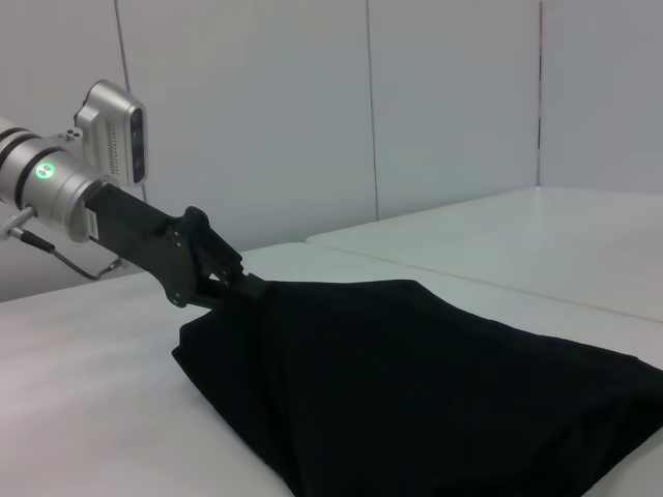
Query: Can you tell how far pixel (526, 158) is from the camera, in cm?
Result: 126.8 centimetres
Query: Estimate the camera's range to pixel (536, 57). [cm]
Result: 122.8 centimetres
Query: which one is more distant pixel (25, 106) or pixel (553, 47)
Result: pixel (553, 47)
